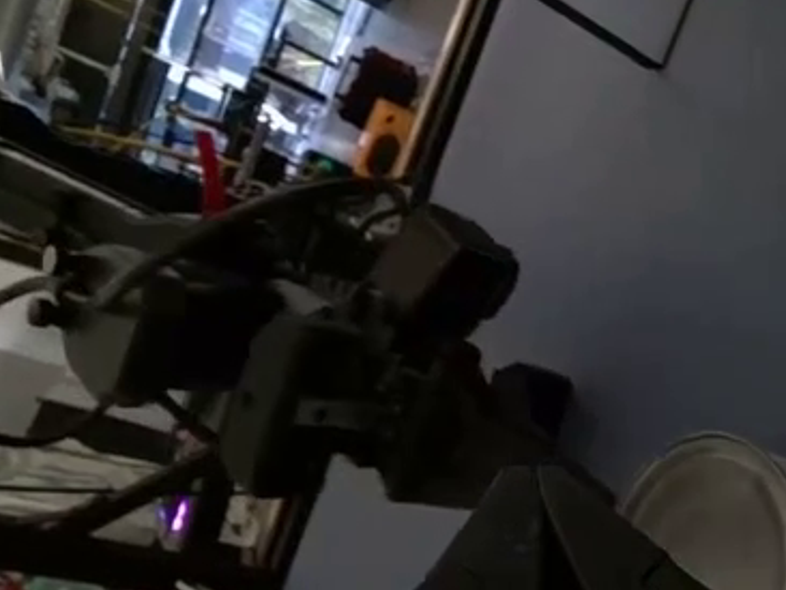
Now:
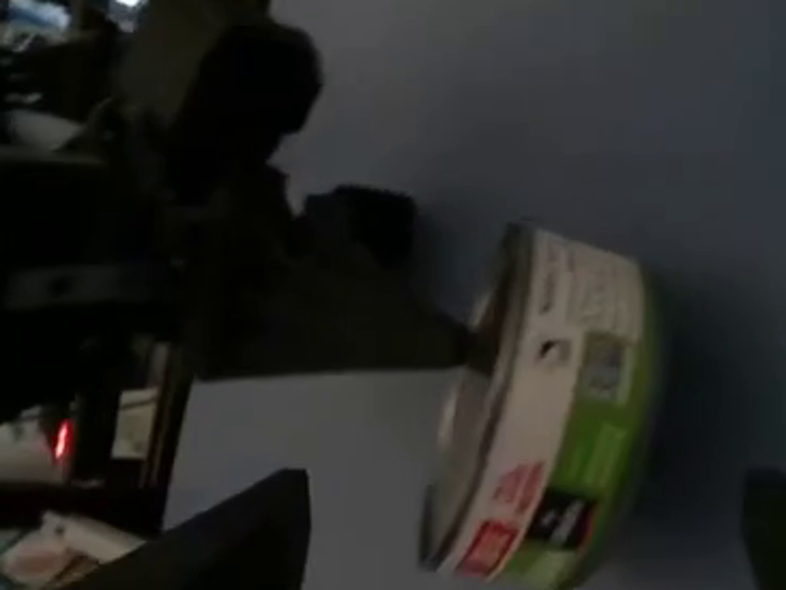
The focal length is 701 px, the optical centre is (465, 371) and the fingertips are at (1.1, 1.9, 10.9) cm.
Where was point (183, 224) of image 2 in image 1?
[399, 378]
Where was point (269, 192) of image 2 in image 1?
[469, 364]
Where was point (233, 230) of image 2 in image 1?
[439, 389]
